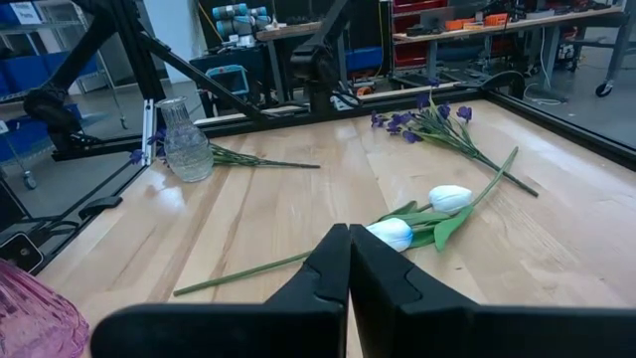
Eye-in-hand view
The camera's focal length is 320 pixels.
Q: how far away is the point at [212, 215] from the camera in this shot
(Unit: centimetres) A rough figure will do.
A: 44
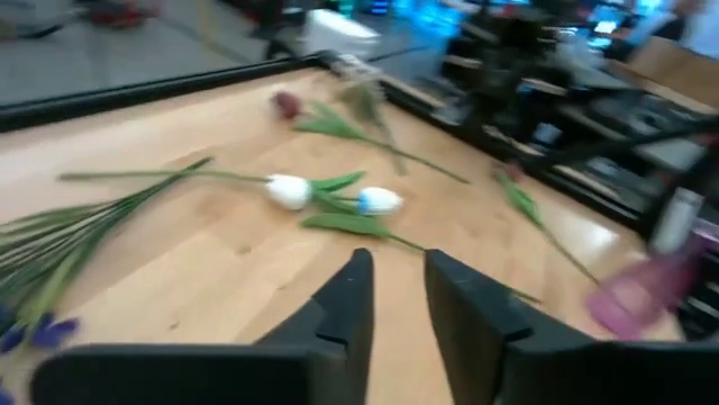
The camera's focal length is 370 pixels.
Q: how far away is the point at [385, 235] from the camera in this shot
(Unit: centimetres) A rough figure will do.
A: 42
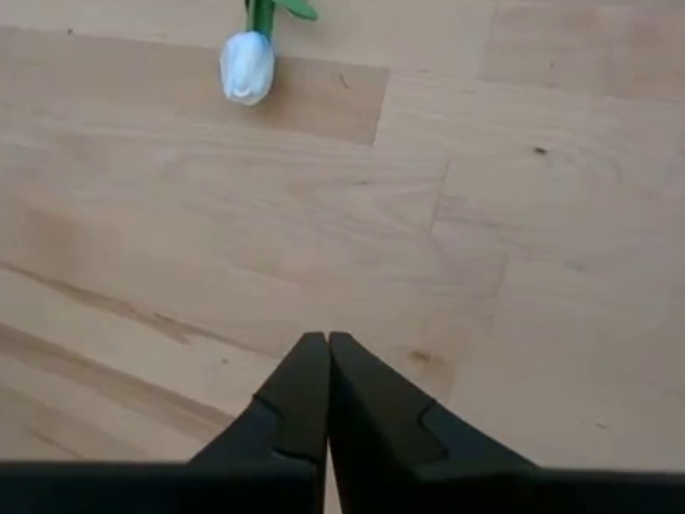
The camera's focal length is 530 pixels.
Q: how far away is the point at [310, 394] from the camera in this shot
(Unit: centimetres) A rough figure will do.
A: 8
